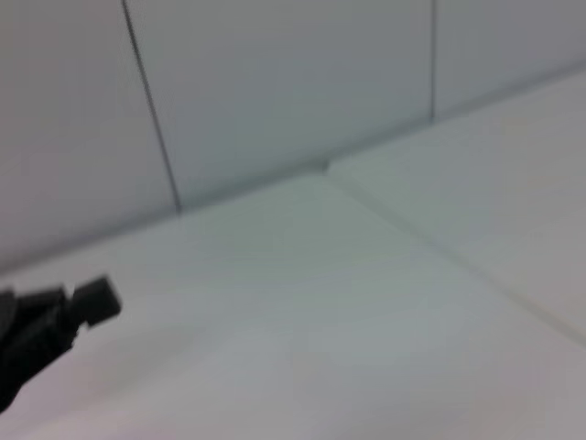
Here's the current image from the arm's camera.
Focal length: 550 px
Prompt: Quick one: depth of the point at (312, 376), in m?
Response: Around 0.424 meters.

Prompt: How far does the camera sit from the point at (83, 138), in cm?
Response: Around 62.0 centimeters.

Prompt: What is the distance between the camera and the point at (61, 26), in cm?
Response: Around 55.9 centimeters.

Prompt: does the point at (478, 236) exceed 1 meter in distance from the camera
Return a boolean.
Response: False

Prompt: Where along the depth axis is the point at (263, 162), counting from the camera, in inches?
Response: Around 29.0 inches.

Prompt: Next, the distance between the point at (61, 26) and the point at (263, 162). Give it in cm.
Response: Around 28.5 centimeters.

